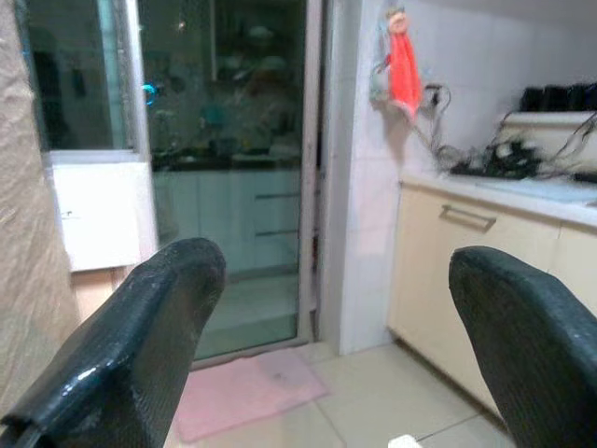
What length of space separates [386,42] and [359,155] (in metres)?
0.360

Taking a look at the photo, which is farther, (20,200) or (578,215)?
(578,215)

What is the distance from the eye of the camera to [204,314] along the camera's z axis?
0.090 meters

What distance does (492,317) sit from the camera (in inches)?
3.22

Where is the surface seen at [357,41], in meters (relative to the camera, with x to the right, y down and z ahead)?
(0.168, -0.581, 1.156)

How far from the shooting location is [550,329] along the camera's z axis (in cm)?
6.4

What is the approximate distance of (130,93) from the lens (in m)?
1.031

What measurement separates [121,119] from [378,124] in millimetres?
795

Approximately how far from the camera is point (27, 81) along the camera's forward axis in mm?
318

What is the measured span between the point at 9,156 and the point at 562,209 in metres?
1.076

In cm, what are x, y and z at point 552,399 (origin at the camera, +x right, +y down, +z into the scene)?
(4.4, 3.0, 6.7)

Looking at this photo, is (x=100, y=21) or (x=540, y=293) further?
(x=100, y=21)

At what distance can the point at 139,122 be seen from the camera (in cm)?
104.6

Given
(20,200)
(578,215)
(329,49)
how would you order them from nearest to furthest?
(20,200) → (578,215) → (329,49)

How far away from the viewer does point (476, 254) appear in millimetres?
92

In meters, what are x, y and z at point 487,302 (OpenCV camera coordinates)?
(0.040, 0.016, 0.083)

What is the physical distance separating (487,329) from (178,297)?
0.067 m

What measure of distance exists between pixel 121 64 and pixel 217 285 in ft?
3.705

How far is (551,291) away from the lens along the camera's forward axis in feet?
0.228

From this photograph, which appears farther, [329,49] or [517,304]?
[329,49]

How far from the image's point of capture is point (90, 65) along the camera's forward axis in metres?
0.990

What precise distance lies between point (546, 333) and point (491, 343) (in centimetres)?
2.1

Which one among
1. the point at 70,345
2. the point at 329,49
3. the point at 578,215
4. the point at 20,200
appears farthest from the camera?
the point at 329,49
